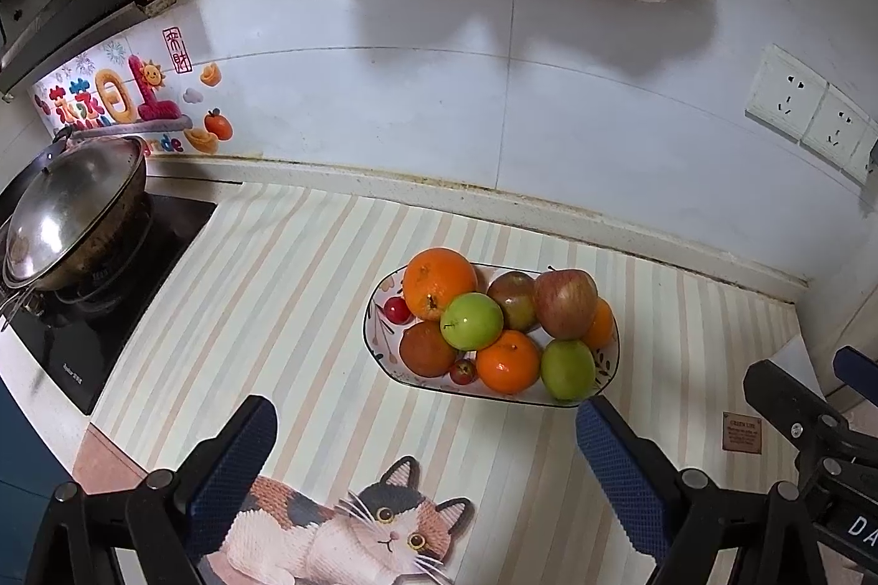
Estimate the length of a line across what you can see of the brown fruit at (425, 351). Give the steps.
Actual span ≈ 5.4 cm
Edge pixels: (410, 327), (441, 376)
Span in the image = √((441 − 410)² + (376 − 327)²) = 58 px
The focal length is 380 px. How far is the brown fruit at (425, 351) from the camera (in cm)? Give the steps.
Distance = focal length × actual span ÷ span in the image = 380 × 5.4 ÷ 58 = 35.4 cm
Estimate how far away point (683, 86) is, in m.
0.28
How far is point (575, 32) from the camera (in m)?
0.28
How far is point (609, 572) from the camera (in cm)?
25.8
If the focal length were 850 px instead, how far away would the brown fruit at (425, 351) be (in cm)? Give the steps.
Distance = focal length × actual span ÷ span in the image = 850 × 5.4 ÷ 58 = 79.1 cm
